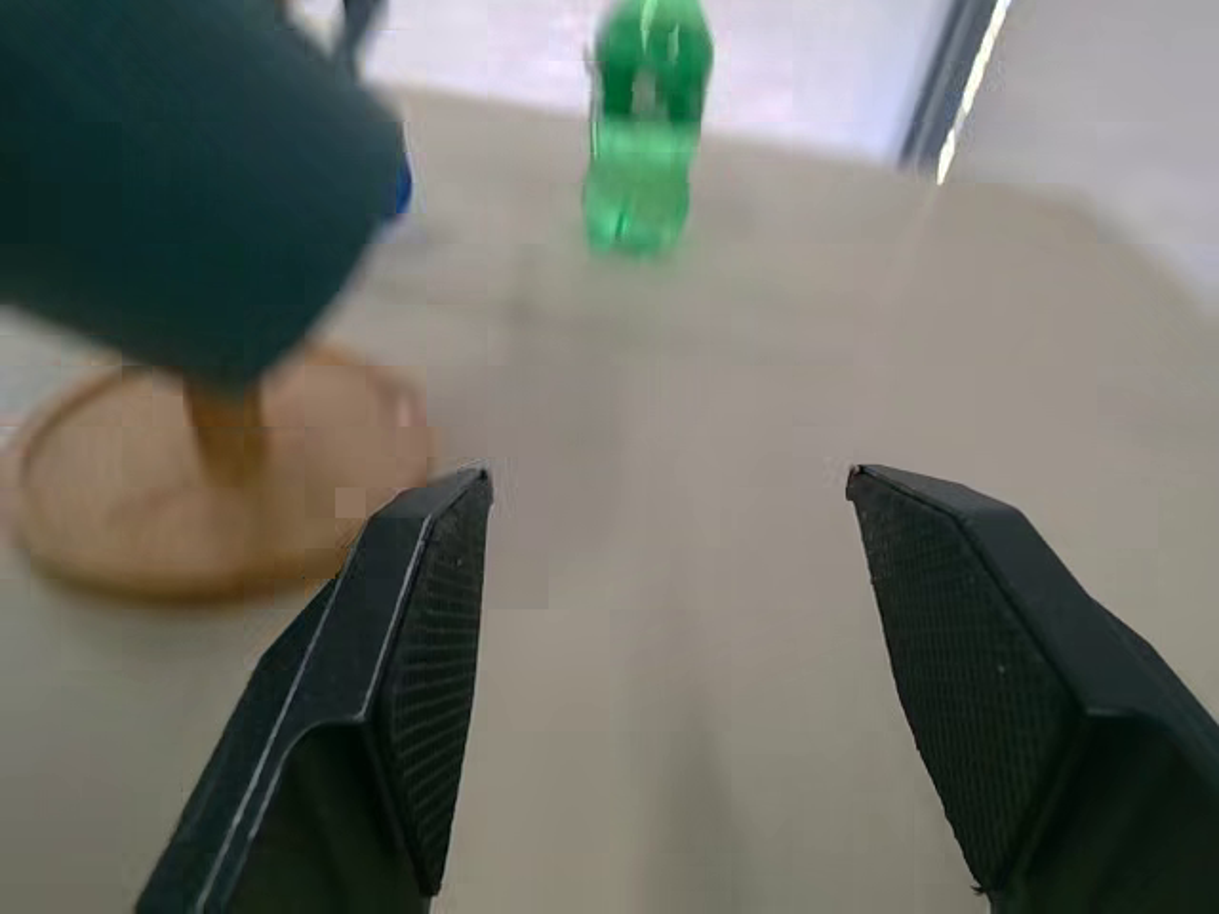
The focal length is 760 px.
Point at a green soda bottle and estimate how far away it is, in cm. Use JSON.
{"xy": [654, 56], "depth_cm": 37.3}
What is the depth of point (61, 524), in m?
0.22
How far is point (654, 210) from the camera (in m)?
0.42
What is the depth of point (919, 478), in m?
0.09
